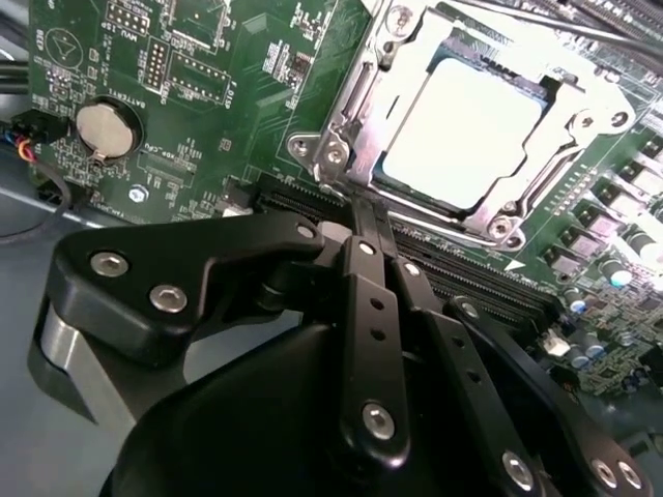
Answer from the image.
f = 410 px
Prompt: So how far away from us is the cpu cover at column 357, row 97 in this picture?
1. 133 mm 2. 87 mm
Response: 1.

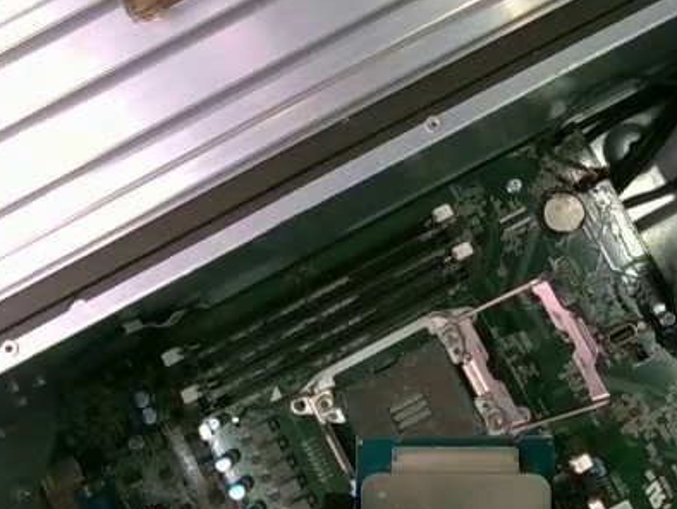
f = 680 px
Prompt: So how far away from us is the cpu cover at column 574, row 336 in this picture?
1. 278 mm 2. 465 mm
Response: 1.

